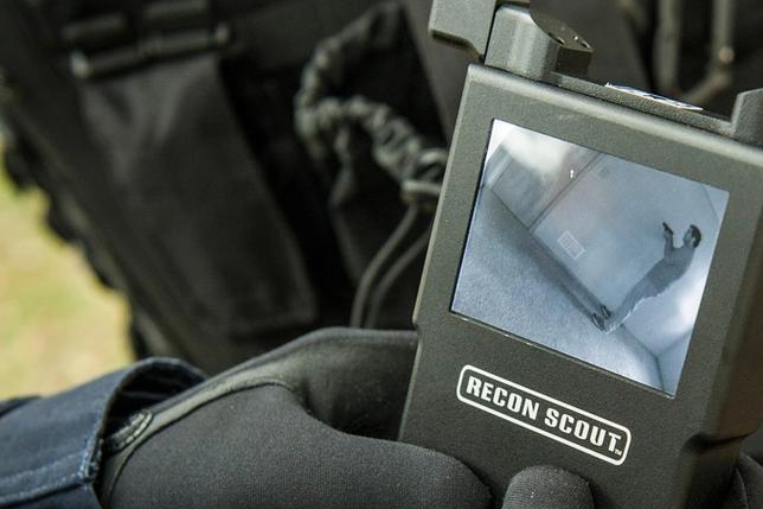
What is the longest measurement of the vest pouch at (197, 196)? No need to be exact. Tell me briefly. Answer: That's around 11 centimeters.
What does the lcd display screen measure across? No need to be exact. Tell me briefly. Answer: 7 centimeters wide.
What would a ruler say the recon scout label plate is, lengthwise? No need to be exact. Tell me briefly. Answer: About 5 centimeters.
